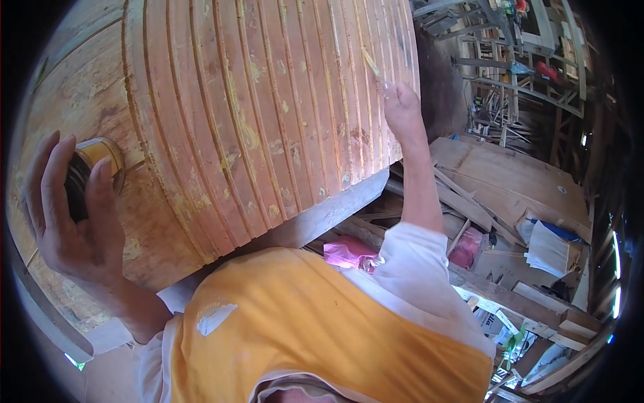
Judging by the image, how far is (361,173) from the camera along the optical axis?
42.8 cm

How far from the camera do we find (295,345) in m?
0.16

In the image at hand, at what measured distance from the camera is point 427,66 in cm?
172.4

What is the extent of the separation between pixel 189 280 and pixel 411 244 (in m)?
0.45

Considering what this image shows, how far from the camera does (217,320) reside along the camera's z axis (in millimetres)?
187

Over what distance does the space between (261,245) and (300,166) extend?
8.47 inches

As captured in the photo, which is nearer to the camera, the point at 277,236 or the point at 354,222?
the point at 277,236

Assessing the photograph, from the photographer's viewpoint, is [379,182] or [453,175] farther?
[453,175]

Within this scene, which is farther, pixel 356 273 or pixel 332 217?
pixel 332 217

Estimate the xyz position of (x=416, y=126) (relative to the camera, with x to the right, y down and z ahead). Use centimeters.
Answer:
(15.3, -12.4, 29.6)

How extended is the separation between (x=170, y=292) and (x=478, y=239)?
153.2cm

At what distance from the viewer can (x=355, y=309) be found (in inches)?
8.21

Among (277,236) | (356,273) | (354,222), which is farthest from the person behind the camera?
(354,222)

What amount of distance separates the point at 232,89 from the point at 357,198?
0.46m

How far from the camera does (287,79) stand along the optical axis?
10.20 inches

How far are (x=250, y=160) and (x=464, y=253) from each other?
1247mm

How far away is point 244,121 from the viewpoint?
0.808 feet

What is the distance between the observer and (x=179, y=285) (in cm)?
34.2

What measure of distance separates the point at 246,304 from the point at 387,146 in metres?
0.43

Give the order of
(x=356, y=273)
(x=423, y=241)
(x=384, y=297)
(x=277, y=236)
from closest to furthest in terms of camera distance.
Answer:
1. (x=384, y=297)
2. (x=356, y=273)
3. (x=423, y=241)
4. (x=277, y=236)

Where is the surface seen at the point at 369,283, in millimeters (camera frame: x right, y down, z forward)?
(61, 107, 252)

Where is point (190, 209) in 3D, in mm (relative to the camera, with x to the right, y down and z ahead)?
(-181, 10, 239)

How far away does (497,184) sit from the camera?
121.4cm
